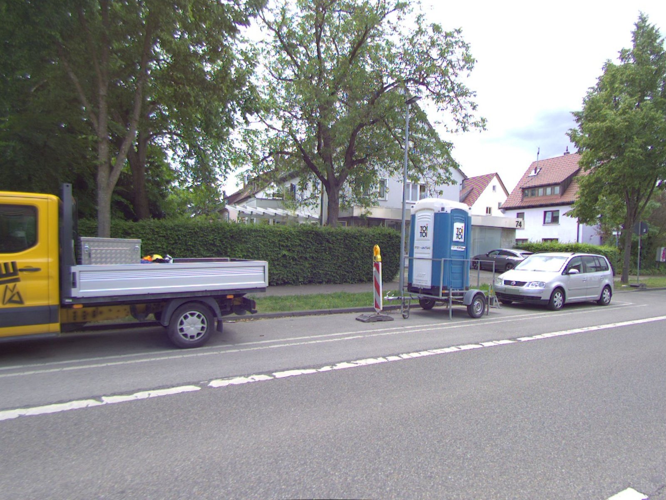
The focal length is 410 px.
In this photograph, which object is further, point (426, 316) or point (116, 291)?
point (426, 316)

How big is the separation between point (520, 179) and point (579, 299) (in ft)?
136

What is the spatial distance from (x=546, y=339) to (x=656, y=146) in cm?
1575

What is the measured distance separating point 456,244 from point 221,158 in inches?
338

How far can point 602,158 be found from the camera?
2123cm

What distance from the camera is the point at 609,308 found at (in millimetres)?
11487

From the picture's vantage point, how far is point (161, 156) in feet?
66.0

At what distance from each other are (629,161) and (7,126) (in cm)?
2340

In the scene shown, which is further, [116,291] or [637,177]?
[637,177]

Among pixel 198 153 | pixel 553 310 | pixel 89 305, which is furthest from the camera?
pixel 198 153

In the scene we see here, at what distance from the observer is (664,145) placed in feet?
57.8

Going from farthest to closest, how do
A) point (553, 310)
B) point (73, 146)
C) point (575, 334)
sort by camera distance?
point (73, 146)
point (553, 310)
point (575, 334)

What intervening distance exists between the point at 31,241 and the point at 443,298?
28.4 ft

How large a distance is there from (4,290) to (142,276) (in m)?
1.59

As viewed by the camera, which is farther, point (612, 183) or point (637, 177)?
point (612, 183)

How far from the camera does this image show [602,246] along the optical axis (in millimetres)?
26516

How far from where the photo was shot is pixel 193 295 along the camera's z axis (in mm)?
6297

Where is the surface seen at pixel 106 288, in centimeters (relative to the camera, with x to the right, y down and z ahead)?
(-312, 50, 561)

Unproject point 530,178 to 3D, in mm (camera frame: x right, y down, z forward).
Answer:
(23005, -7962, 48121)

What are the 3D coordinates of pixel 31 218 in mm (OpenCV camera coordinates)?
(-3913, -386, 5288)

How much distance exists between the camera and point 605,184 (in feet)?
70.4

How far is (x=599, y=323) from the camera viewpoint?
891 cm

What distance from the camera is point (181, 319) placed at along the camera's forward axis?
623 centimetres
